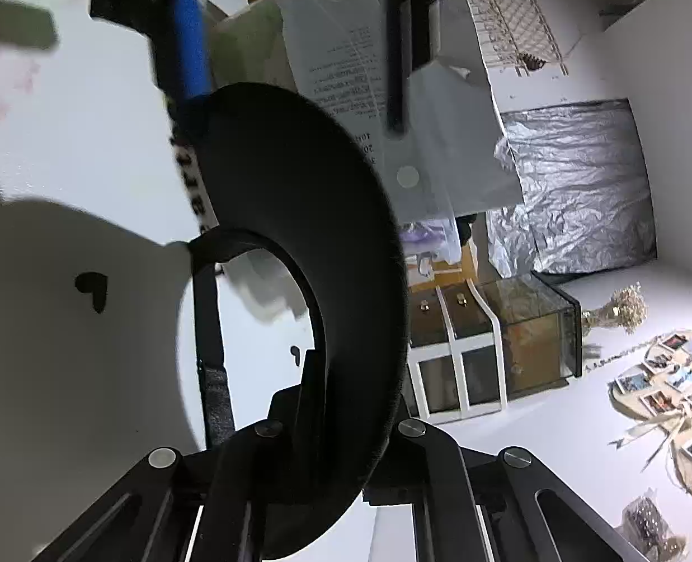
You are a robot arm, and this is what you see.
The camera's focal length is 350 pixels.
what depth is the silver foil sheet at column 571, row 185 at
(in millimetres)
Looks like 1089 mm.
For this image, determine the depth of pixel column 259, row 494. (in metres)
0.067 m or so.
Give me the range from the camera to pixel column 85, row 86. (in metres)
0.162 m or so.
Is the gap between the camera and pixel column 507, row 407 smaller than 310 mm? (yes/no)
No
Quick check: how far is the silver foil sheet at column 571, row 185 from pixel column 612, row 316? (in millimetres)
Straight line: 659 mm.
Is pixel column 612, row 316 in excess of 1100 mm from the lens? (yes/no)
No
